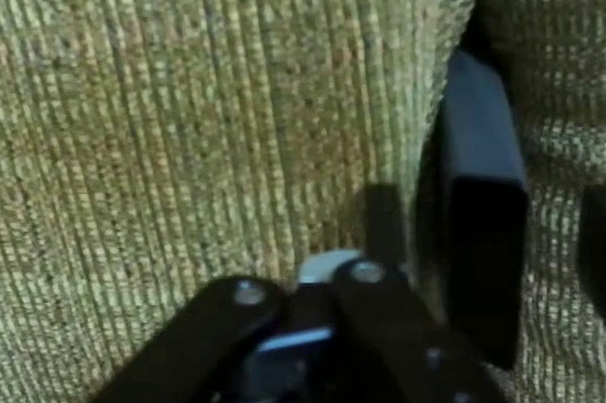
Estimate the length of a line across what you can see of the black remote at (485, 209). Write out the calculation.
Actual size: about 1.8 cm
Edge pixels: (440, 208), (529, 210)
Apparent size = sqrt((529 - 440)^2 + (210 - 208)^2) = 89 px
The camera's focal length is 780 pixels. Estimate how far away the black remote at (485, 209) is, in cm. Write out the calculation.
Distance from the camera = focal length * actual size / apparent size = 780 * 1.8 / 89 = 15.8 cm
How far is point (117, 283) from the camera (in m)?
0.186
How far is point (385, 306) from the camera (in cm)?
11.6
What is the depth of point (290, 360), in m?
0.116
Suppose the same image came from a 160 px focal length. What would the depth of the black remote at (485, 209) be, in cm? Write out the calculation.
Distance from the camera = focal length * actual size / apparent size = 160 * 1.8 / 89 = 3.2 cm
